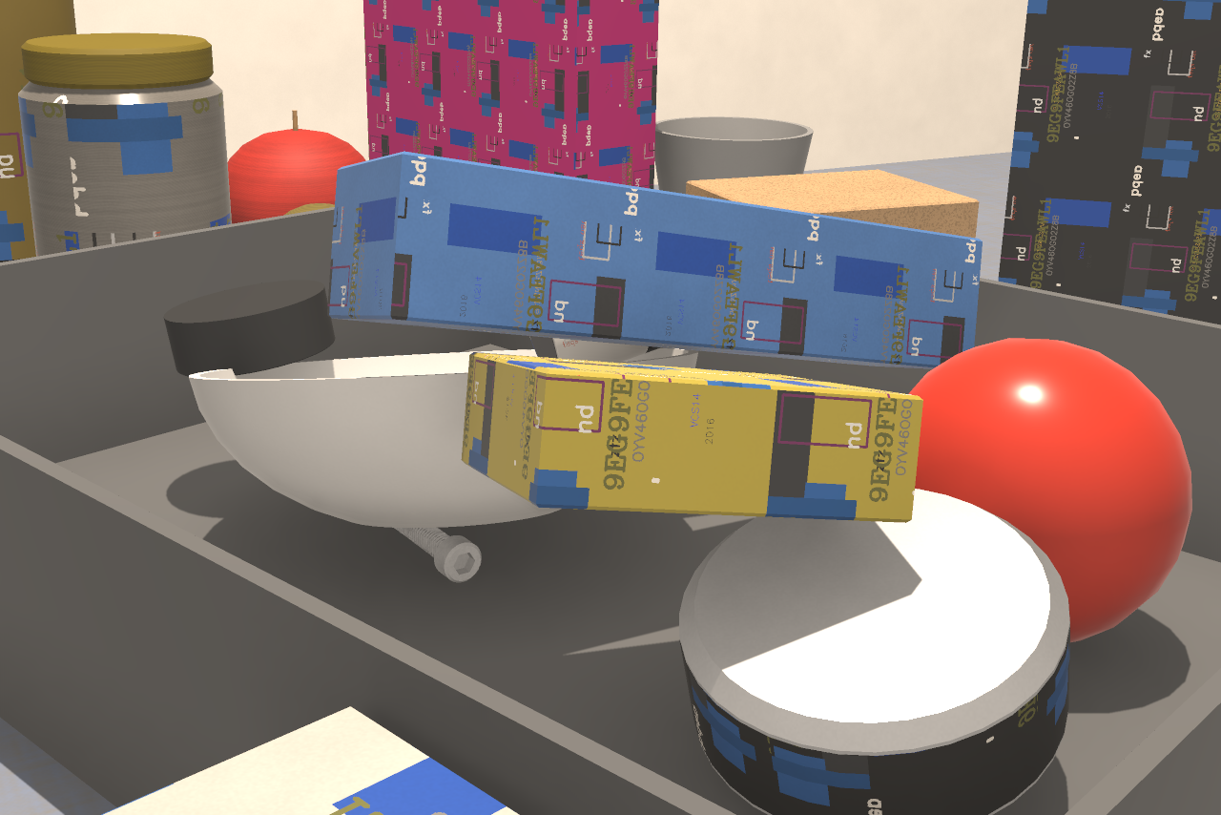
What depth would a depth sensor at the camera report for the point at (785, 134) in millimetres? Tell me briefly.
The distance between the lens and the point at (785, 134) is 813 mm.
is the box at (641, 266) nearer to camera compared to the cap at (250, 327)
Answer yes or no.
Yes
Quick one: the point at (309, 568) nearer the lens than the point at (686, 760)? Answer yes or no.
No
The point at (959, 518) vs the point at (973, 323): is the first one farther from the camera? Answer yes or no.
No
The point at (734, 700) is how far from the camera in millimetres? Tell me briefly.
The camera sees the point at (734, 700) at a depth of 304 mm.
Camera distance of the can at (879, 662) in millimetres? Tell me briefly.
The distance between the lens and the can at (879, 662) is 303 mm.
